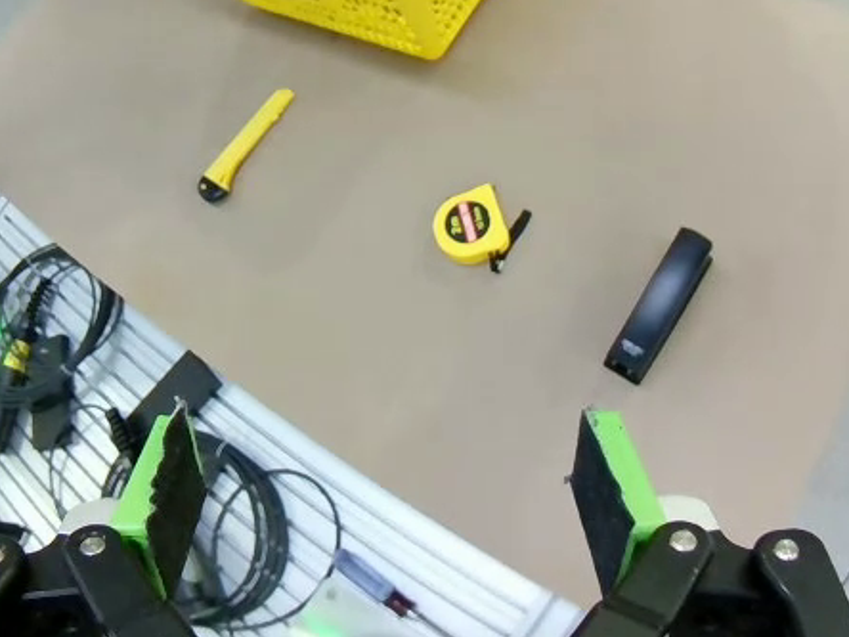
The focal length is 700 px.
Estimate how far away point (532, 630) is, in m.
0.511
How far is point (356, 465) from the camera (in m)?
0.562
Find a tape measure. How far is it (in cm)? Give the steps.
Position in the image: (471, 234)
Endpoints: (440, 204), (512, 244)
Span in pixels = √((512 - 440)² + (244 - 204)²) = 82 px
Actual span ≈ 7.1 cm
Distance from the camera = focal length × actual span / span in pixels = 700 × 7.1 / 82 = 60.6 cm
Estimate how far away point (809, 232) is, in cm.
46.8
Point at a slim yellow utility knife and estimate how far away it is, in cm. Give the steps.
Position in the image: (217, 182)
Endpoints: (205, 200), (279, 91)
Span in pixels = √((279 - 205)² + (200 - 91)²) = 132 px
Actual span ≈ 14.2 cm
Distance from the camera = focal length × actual span / span in pixels = 700 × 14.2 / 132 = 75.3 cm
